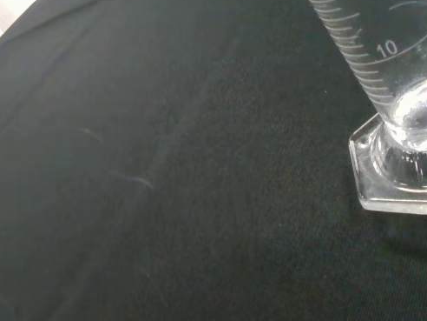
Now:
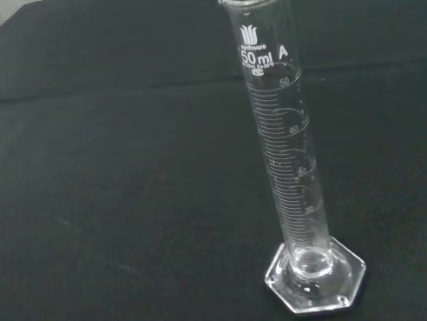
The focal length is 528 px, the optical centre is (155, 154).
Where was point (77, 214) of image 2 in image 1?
[101, 119]
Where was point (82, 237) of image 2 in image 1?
[98, 147]
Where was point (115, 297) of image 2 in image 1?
[116, 221]
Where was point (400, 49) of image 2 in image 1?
out of view
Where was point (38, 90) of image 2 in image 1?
out of view
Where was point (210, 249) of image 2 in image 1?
[262, 134]
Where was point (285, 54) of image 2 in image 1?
out of view
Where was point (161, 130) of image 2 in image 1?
out of view
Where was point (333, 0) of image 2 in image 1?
out of view
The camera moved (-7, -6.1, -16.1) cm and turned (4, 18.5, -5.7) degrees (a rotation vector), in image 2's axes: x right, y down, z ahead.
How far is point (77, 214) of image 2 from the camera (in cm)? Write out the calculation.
In image 1: (101, 119)
Lens distortion: small
Without the rotation = (101, 119) rotated by (-4, -18.5, 5.7) degrees = (-81, 140)
Parallax in x = -81 − 77 = -158 px
Pixels from centre = -81 − 155 = -236 px
Depth = (focal length × move right − pixels from centre × move ahead) ÷ parallax = (528 × (-7) − (-236) × (-16.1)) ÷ (-158) = (-3696 − 3799.6) ÷ (-158) = -7495.6 ÷ (-158) = 47.4 cm
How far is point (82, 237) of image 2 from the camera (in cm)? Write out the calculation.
In image 1: (98, 147)
Lens distortion: small
Without the rotation = (98, 147) rotated by (-4, -18.5, 5.7) degrees = (-88, 170)
Parallax in x = -88 − 82 = -170 px
Pixels from centre = -88 − 155 = -243 px
Depth = (focal length × move right − pixels from centre × move ahead) ÷ parallax = (528 × (-7) − (-243) × (-16.1)) ÷ (-170) = (-3696 − 3912.3) ÷ (-170) = -7608.3 ÷ (-170) = 44.8 cm
